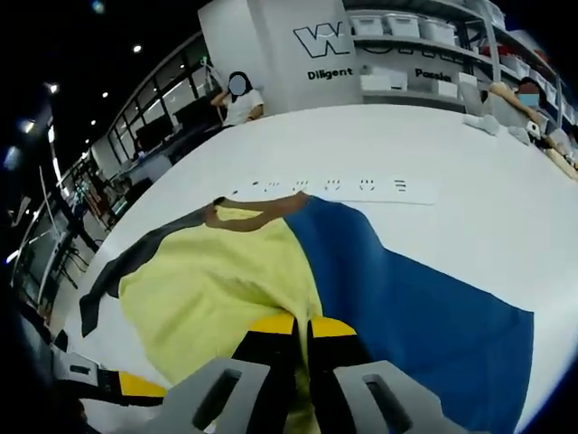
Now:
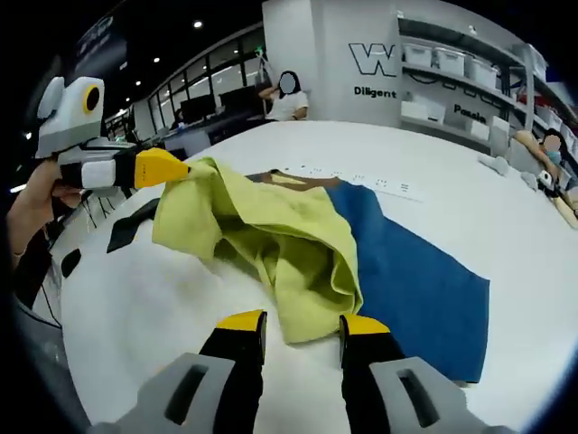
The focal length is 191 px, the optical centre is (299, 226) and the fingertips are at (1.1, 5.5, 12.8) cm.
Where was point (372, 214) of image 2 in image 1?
[365, 250]
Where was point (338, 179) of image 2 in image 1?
[303, 195]
